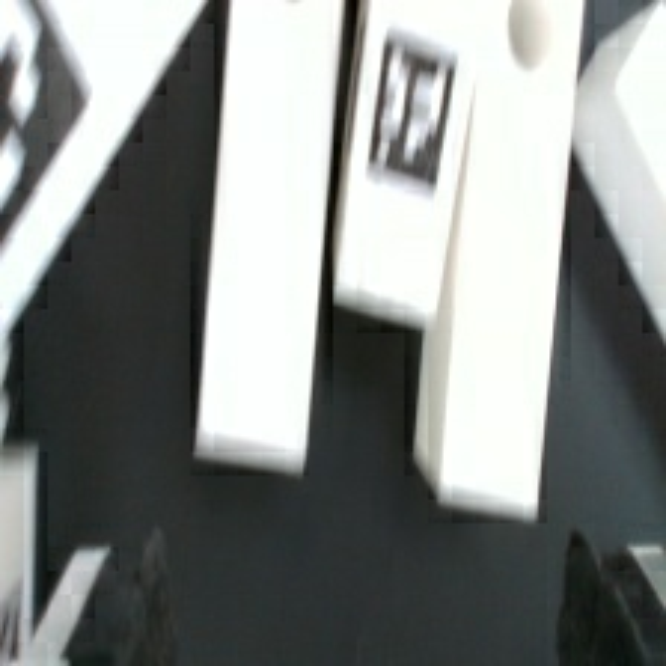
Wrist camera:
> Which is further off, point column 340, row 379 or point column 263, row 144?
It's point column 340, row 379.
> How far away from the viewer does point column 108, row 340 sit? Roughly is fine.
The depth is 0.16 metres.
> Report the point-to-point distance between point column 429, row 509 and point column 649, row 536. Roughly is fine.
That's roughly 0.09 metres.
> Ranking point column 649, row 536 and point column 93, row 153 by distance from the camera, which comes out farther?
The more distant is point column 649, row 536.
